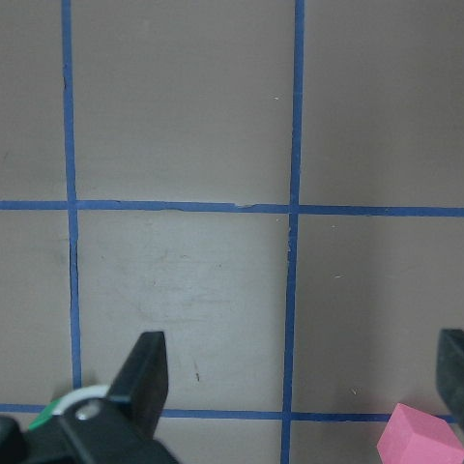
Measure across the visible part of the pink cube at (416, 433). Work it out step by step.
Physical size ≈ 7.7 cm
Endpoints: (382, 433), (455, 433)
Size in pixels = 455 − 382 = 73 px
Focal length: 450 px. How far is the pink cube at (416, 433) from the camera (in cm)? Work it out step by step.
Depth = focal length × physical size ÷ size in pixels = 450 × 7.7 ÷ 73 = 47.5 cm
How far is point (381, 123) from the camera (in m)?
0.47
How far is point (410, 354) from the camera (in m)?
0.50
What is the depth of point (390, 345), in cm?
50.0
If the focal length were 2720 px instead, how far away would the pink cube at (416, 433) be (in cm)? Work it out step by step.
Depth = focal length × physical size ÷ size in pixels = 2720 × 7.7 ÷ 73 = 286.9 cm
